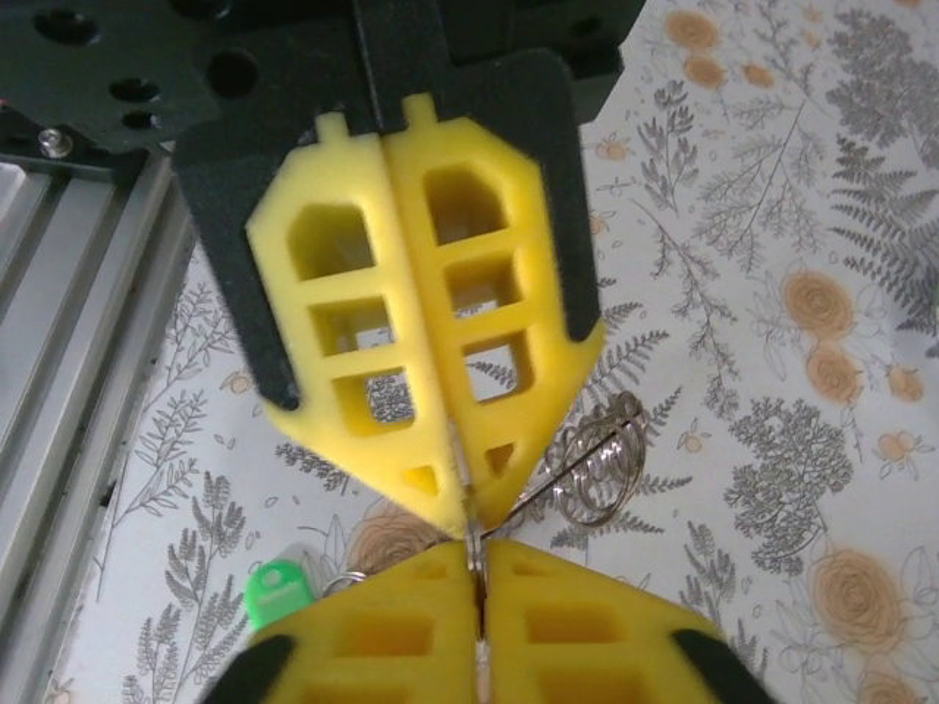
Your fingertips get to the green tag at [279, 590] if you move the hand 0.07 m left, 0.10 m down and 0.08 m forward.
